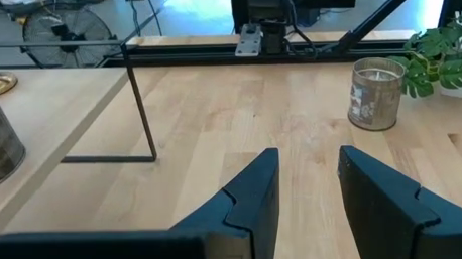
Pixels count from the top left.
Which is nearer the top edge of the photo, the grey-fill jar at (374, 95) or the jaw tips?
the grey-fill jar at (374, 95)
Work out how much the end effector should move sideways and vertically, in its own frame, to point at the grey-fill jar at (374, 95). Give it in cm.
13.1 centimetres to the right and 9.8 centimetres down
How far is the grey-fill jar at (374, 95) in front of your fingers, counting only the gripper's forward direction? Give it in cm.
roughly 35.0 centimetres
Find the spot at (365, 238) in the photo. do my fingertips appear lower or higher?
higher
